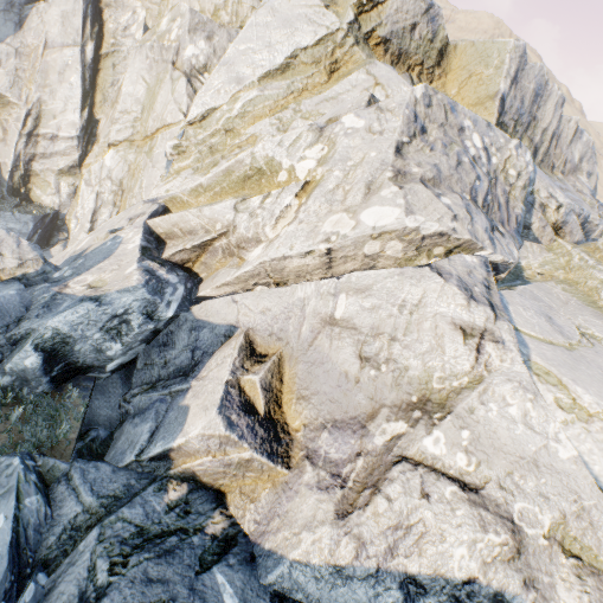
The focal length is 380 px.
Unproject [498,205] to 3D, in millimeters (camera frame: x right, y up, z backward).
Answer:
(5950, 2963, -11541)

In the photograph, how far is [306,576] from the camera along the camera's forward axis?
4.44 m

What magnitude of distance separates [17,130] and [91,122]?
452cm

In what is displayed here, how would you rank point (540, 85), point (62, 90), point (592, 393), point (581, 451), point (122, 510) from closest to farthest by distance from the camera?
1. point (122, 510)
2. point (581, 451)
3. point (592, 393)
4. point (540, 85)
5. point (62, 90)

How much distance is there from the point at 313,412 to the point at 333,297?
2013 millimetres

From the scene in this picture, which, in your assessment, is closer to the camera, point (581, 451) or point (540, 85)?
point (581, 451)

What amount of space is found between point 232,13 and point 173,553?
2319cm

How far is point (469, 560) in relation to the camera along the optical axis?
4.29 m

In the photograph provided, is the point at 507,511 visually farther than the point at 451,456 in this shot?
No

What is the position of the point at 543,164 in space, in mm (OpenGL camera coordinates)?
(12174, 7022, -19123)

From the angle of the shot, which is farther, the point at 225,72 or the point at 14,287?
the point at 225,72

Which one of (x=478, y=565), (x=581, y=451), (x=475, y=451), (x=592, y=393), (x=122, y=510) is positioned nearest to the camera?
(x=478, y=565)

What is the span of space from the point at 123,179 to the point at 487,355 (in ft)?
58.9

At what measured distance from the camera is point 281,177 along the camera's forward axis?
9.43m

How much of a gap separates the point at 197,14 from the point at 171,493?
2090 cm

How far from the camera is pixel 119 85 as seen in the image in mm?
21107

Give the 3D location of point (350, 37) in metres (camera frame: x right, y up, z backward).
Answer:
(1.93, 10.62, -14.51)

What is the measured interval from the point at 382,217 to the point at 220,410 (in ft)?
14.9

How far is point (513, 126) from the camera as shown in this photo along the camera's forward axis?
16.4 meters

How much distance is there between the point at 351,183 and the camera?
27.0 feet

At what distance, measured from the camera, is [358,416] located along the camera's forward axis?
586cm

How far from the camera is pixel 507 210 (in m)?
12.1

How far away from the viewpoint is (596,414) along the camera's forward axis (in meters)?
6.72
